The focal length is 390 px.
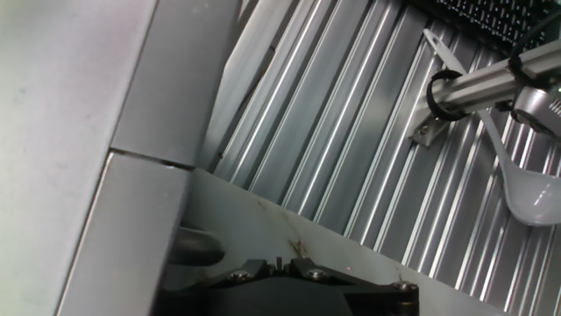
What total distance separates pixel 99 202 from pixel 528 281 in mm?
553

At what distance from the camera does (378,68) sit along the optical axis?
0.468m

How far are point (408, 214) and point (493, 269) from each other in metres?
0.137

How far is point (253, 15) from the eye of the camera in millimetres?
425

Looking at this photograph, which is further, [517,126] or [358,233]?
[517,126]

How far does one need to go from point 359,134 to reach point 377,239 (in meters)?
0.118

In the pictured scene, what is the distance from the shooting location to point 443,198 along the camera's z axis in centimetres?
47.7

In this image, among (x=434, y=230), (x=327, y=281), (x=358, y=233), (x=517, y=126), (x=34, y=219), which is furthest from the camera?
(x=517, y=126)

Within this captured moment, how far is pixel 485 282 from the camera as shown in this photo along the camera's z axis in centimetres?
48.2

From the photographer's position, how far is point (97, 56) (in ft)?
0.377

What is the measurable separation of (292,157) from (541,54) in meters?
0.236

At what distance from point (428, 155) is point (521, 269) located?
0.192m

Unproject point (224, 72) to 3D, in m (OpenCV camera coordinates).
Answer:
(-0.060, -0.084, 0.408)

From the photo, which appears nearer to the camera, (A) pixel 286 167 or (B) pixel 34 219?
(B) pixel 34 219

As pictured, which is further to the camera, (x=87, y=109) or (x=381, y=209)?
(x=381, y=209)

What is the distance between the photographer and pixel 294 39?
0.437m

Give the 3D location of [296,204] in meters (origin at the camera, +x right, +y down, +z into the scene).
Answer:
(0.014, 0.053, 0.416)

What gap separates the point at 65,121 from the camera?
110 mm

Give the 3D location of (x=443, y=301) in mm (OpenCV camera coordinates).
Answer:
(185, 169, 457)

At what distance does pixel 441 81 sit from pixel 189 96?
1.282 feet

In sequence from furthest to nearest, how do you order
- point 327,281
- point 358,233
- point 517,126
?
point 517,126 > point 358,233 > point 327,281

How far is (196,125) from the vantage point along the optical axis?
4.82 inches

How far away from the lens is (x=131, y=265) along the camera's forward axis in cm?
11.3
